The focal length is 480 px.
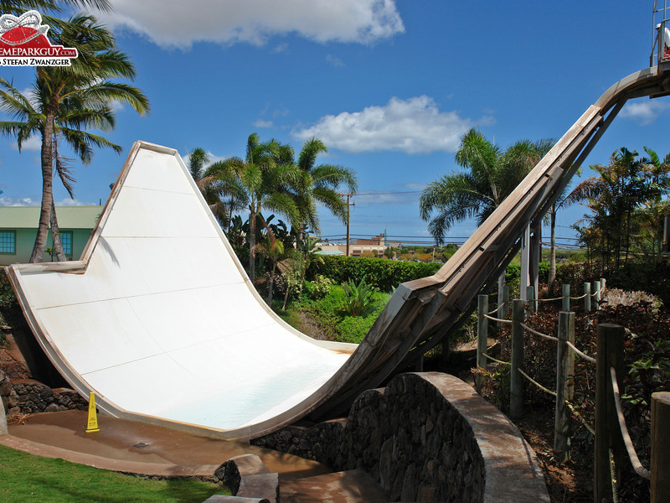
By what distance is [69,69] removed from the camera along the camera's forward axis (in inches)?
516

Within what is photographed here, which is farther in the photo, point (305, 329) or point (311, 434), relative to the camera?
point (305, 329)

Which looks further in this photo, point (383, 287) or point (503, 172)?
point (383, 287)

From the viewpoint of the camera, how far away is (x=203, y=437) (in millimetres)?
6744

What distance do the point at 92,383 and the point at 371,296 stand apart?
36.2ft

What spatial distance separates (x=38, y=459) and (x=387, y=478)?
12.5ft

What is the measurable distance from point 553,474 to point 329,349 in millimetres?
8701

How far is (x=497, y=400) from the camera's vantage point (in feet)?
14.6

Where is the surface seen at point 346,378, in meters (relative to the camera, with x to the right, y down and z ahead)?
(0.14, 1.54, 5.84)

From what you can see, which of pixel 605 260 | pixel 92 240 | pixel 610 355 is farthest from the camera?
pixel 605 260

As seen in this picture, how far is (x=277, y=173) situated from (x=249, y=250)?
120 inches

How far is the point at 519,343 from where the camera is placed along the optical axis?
409cm

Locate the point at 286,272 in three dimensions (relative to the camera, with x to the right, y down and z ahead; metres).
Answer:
(-1.72, 0.75, 16.85)

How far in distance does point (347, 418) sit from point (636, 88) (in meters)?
6.18

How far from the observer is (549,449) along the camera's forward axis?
337cm

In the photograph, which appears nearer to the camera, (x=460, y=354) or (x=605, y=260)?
(x=460, y=354)

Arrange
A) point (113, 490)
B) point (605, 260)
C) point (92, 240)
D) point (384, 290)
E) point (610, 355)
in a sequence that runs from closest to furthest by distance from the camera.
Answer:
point (610, 355) → point (113, 490) → point (92, 240) → point (605, 260) → point (384, 290)

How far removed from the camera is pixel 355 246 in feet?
184

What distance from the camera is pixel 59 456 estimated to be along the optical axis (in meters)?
5.43

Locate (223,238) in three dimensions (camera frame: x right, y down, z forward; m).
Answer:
(-2.88, -0.34, 12.37)

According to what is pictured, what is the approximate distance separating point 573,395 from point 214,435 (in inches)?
197

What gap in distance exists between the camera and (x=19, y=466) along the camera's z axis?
4.90 meters

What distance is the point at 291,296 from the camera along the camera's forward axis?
18.2 metres
